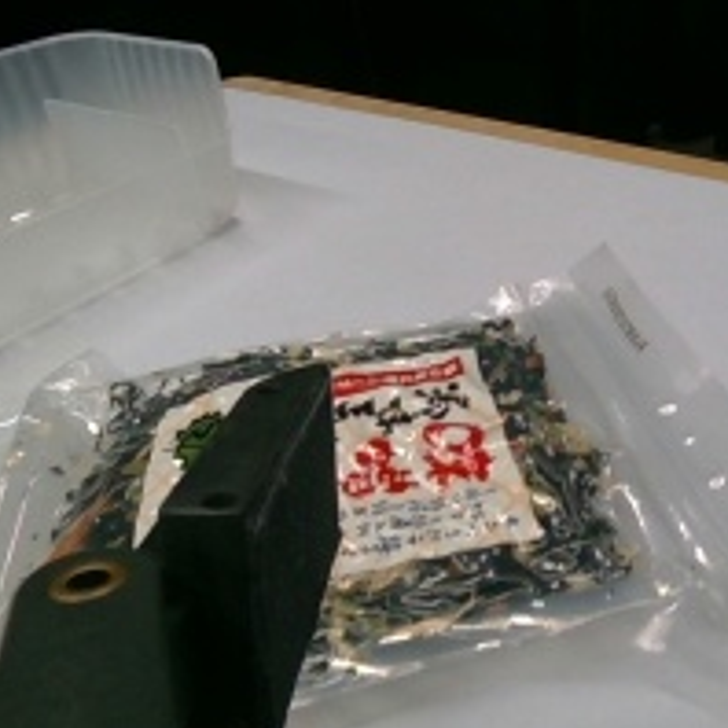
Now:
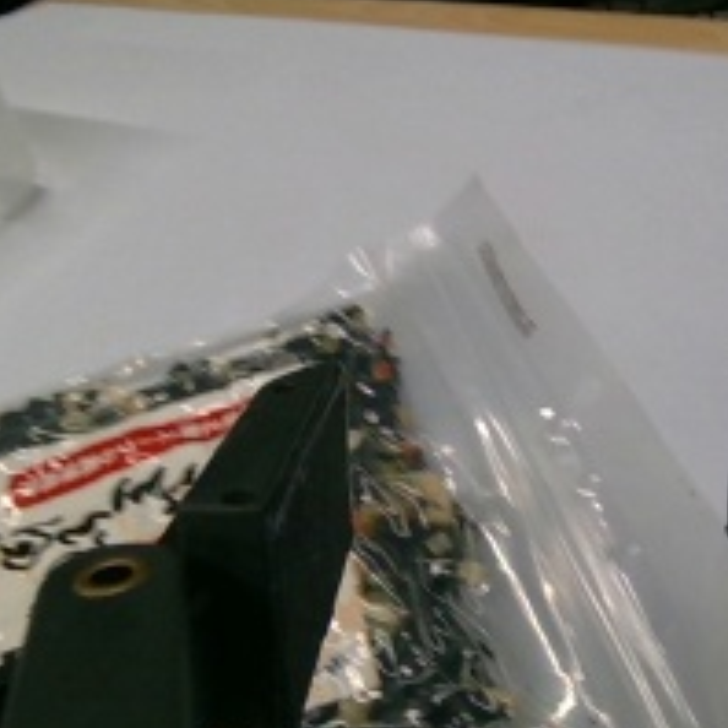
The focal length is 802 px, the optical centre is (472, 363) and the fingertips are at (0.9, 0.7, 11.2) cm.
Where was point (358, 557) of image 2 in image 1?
[524, 465]
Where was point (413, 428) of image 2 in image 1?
[556, 397]
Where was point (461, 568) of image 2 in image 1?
[596, 479]
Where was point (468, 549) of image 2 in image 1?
[601, 470]
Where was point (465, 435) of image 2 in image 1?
[594, 405]
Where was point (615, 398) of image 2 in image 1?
[711, 392]
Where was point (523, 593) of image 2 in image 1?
[641, 498]
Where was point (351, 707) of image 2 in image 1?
[522, 546]
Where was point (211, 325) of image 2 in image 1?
[382, 322]
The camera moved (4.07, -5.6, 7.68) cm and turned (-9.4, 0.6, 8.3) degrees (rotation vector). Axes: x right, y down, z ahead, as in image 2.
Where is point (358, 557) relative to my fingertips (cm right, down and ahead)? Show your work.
In image 1: (524, 465)
Lens distortion: small
Corrected for the turn = (524, 465) rotated by (9.4, -0.6, -8.3) degrees = (520, 325)
Shift in y = 325 - 557 = -232 px
Pixels from centre = 325 - 363 = -38 px
Depth = (focal length * move down - pixels from centre * move ahead) / shift = (802 * (-5.6) - (-38) * 7.68) / (-232) = (-4491.2 - (-291.84)) / (-232) = -4199.36 / (-232) = 18.1 cm
Right of the camera = (x - centre x) * depth / focal length = (358 - 472) * 18.1 / 802 = -2.6 cm
Down from the camera = (y - centre y) * depth / focal length = (557 - 363) * 18.1 / 802 = 4.4 cm
From the fingertips = (right, down, depth) - fingertips = (-2.6, 4.4, 18.1) - (0.9, 0.7, 11.2) = (-3.5, 3.7, 6.9) cm
Between the fingers? no
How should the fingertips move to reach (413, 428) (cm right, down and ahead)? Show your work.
In image 1: (556, 397)
Lens distortion: small
Corrected for the turn = (556, 397) rotated by (9.4, -0.6, -8.3) degrees = (543, 253)
Shift in y = 253 - 428 = -175 px
Pixels from centre = 253 - 363 = -110 px
Depth = (focal length * move down - pixels from centre * move ahead) / shift = (802 * (-5.6) - (-110) * 7.68) / (-175) = (-4491.2 - (-844.8)) / (-175) = -3646.4 / (-175) = 20.8 cm
Right of the camera = (x - centre x) * depth / focal length = (413 - 472) * 20.8 / 802 = -1.5 cm
Down from the camera = (y - centre y) * depth / focal length = (428 - 363) * 20.8 / 802 = 1.7 cm
From the fingertips = (right, down, depth) - fingertips = (-1.5, 1.7, 20.8) - (0.9, 0.7, 11.2) = (-2.4, 1.0, 9.6) cm
Between the fingers? no
